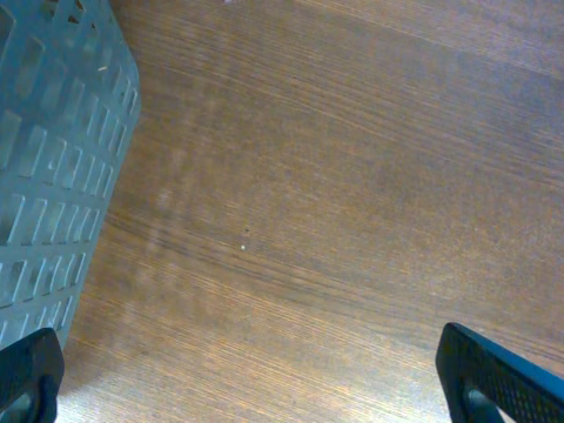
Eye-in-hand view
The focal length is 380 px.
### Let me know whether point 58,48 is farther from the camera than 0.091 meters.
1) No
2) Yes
2

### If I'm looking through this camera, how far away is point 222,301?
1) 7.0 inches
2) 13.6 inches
2

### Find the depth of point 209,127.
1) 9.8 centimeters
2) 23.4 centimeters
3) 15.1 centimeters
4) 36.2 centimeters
4

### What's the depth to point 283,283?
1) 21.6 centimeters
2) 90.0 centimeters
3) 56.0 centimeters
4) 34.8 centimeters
4

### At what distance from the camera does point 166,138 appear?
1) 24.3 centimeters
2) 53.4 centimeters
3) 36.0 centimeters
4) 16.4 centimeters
3

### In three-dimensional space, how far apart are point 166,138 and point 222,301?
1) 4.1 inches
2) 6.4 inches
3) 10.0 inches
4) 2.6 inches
2

